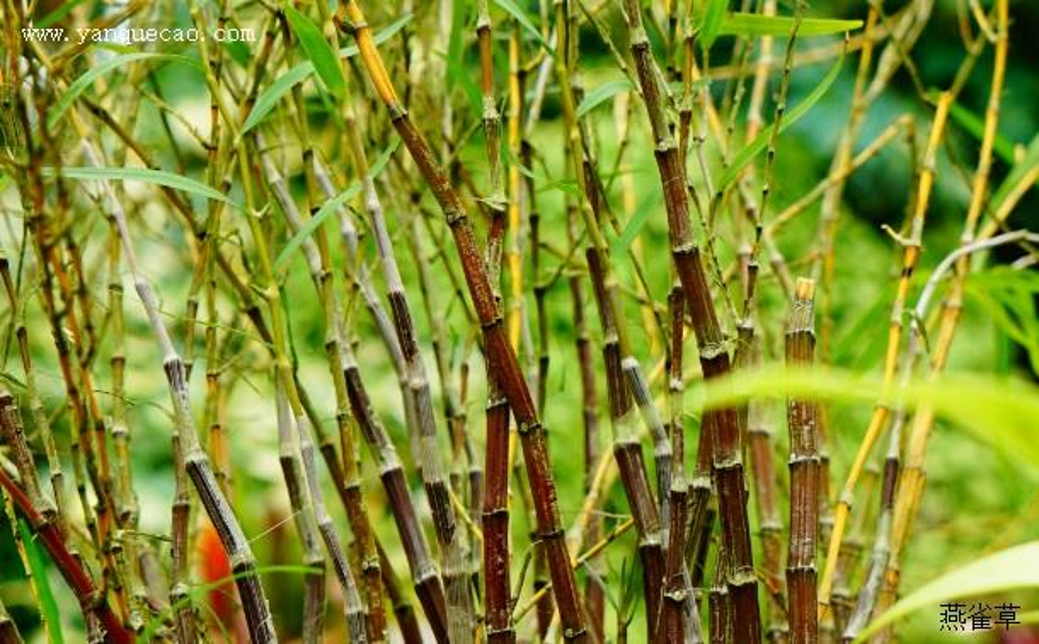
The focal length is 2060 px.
The 3D distance between the narrow green leaf at pixel (142, 176) and the bamboo stalk at pixel (891, 348) comes to 0.85 meters.
In camera coordinates, the narrow green leaf at pixel (142, 176) has a depth of 1.90 meters.
The depth of point (729, 440) is 1.85 meters.
